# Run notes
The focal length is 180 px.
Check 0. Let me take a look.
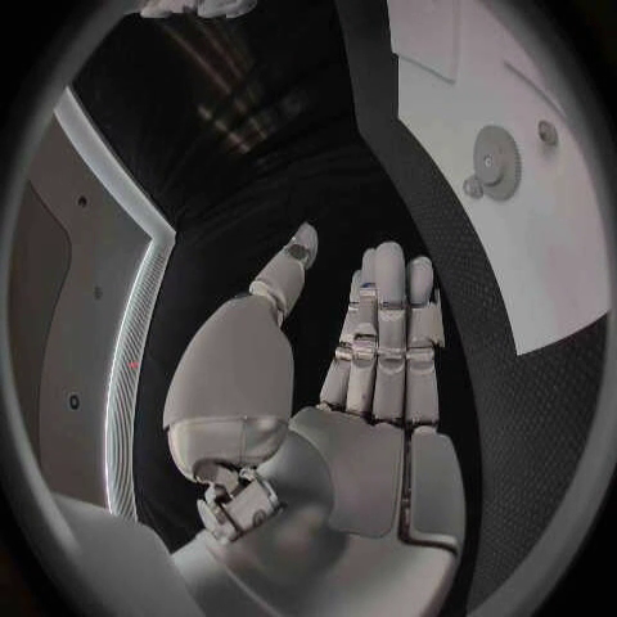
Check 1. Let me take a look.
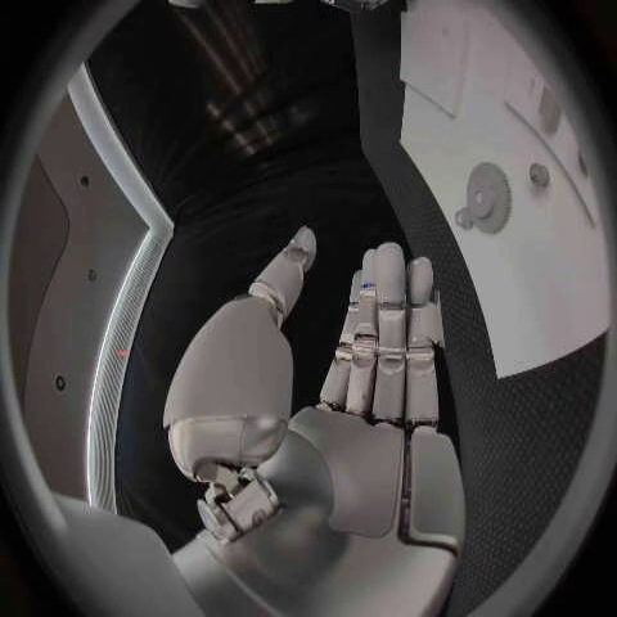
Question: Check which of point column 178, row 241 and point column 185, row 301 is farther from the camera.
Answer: point column 178, row 241

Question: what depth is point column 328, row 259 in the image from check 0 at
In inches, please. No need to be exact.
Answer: 34 inches

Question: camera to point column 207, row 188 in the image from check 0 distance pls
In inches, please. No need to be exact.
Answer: 56 inches

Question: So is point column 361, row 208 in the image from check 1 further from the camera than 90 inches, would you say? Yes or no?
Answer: no

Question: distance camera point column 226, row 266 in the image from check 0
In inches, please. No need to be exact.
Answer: 44 inches

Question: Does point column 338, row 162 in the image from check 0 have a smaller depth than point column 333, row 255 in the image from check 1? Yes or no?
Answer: no

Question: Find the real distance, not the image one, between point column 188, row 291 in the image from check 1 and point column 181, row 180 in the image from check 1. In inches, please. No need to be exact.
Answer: 40 inches

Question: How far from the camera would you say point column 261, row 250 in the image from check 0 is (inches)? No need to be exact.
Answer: 41 inches

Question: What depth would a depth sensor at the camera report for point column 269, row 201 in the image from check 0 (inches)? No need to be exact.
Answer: 46 inches

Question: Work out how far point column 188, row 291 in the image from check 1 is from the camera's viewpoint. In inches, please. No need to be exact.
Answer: 46 inches

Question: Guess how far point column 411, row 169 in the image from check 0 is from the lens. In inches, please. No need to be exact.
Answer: 10 inches

